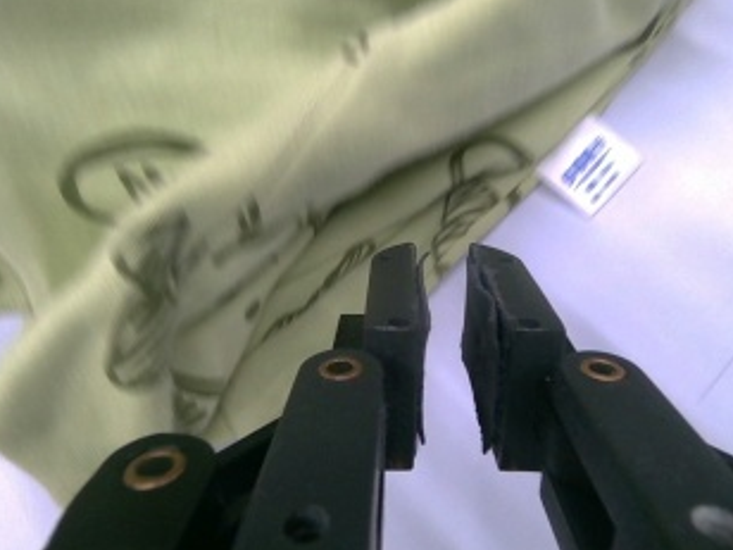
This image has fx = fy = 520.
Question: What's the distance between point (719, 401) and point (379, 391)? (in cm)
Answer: 10.8 centimeters

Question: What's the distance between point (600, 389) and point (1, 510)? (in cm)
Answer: 16.6 centimeters

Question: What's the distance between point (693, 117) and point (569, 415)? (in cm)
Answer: 13.7 centimeters

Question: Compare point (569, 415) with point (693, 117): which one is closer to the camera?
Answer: point (569, 415)

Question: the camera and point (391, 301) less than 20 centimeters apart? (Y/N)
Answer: Y

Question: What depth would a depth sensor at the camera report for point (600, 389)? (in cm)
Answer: 6.4 centimeters

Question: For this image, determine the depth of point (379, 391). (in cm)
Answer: 6.5 centimeters

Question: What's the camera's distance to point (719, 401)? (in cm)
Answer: 12.5 centimeters

